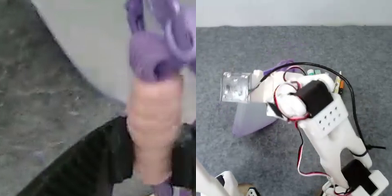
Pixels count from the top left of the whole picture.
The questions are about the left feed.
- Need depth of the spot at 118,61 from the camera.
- 303 mm.
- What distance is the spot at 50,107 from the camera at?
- 303 mm.
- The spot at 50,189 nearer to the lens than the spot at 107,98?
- Yes.
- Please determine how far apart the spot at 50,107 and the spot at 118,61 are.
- 57 mm.
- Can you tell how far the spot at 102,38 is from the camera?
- 299 mm.
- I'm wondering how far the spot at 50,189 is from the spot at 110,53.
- 207 mm.
